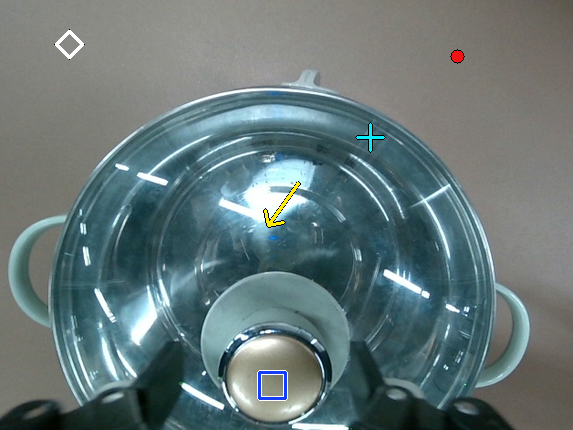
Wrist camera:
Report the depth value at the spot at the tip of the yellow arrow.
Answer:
22.6 centimetres
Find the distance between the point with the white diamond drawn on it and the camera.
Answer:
30.0 centimetres
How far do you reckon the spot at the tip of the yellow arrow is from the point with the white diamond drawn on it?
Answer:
24.1 centimetres
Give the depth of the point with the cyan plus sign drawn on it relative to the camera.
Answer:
19.1 centimetres
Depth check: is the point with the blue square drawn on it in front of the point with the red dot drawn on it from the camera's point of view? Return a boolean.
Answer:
true
